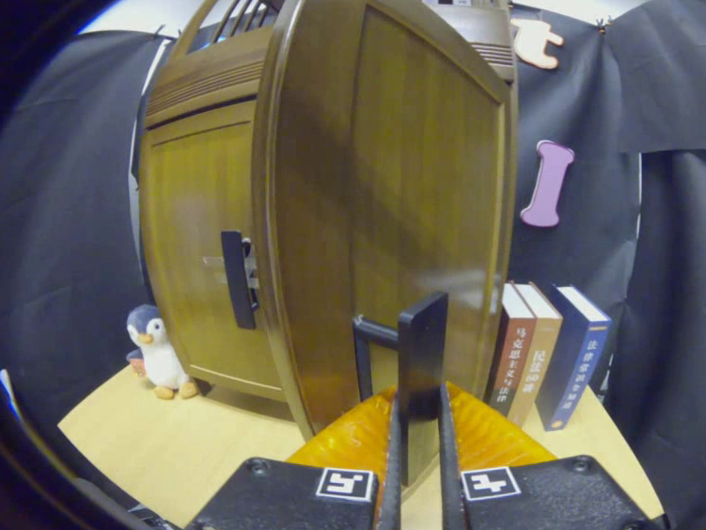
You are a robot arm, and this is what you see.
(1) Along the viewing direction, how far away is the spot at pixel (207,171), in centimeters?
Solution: Approximately 39.7 centimeters.
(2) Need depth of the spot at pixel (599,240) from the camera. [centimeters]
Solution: Estimated at 80.9 centimeters.
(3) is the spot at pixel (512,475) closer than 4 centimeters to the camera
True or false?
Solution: false
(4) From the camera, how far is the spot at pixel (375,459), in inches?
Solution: Depth: 3.1 inches.
